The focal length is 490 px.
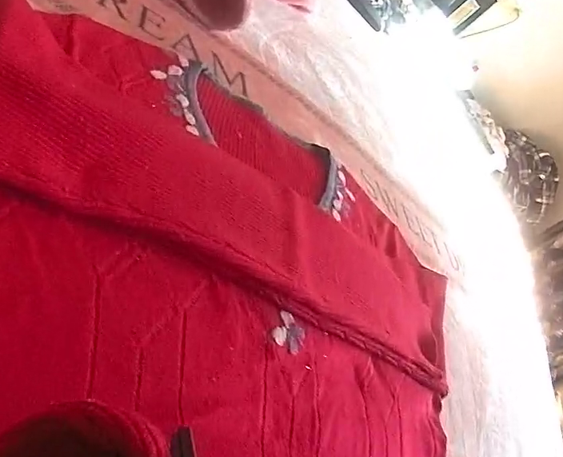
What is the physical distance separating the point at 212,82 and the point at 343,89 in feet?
1.116

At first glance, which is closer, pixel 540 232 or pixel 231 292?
pixel 231 292

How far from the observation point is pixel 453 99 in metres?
1.759

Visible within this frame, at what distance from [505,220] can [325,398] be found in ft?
4.027

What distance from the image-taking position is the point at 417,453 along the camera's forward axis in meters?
0.368

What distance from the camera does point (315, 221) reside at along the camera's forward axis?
37.9 centimetres

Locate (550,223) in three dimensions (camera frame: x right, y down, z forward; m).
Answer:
(1.730, -0.110, 2.800)

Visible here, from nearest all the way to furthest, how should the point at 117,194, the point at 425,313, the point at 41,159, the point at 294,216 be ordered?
the point at 41,159 < the point at 117,194 < the point at 294,216 < the point at 425,313

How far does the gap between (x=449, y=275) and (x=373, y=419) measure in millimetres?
352

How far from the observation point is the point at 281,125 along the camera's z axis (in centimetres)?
46.3

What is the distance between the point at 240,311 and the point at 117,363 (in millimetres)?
93

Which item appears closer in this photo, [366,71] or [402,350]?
[402,350]

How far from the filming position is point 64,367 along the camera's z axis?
181 millimetres

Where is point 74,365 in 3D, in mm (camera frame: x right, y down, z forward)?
(-85, 56, 185)

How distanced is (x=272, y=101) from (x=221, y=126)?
112 millimetres

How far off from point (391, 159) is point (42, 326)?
593 mm

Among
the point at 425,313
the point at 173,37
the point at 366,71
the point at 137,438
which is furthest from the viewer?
the point at 366,71

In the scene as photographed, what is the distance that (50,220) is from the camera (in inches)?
8.44

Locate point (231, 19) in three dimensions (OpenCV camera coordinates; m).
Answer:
(-0.039, -0.213, 0.469)

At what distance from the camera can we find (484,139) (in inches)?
80.16

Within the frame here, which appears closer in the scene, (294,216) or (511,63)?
(294,216)

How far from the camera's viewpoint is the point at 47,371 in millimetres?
174

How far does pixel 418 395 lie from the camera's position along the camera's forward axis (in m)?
0.411
